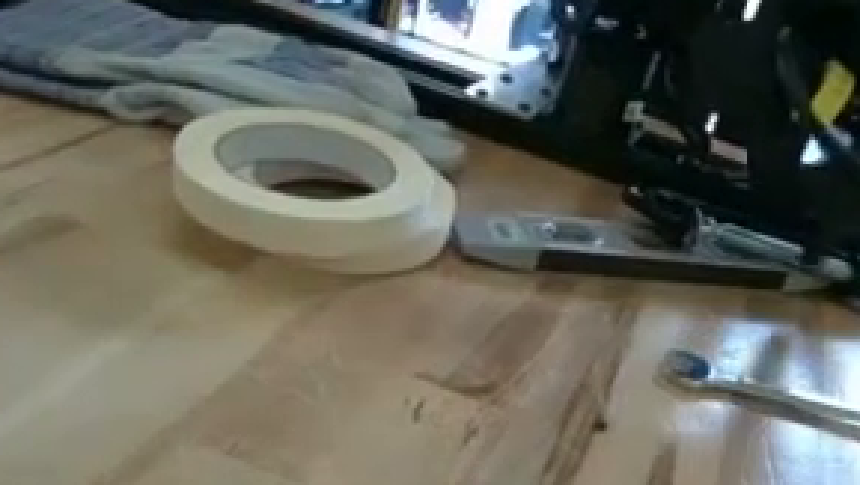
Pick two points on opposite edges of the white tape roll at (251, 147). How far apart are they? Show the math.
True span: about 12.7 cm
Edges: (177, 146), (451, 228)
Span in the image = sqrt((451 - 177)^2 + (228 - 146)^2) = 286 px
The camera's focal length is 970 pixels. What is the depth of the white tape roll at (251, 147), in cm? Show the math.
Depth = focal length * true span / span in the image = 970 * 12.7 / 286 = 43.1 cm
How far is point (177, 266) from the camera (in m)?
0.412
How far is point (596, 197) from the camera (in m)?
0.612
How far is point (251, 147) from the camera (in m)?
0.464
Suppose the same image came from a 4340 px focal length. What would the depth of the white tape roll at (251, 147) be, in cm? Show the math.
Depth = focal length * true span / span in the image = 4340 * 12.7 / 286 = 192.7 cm
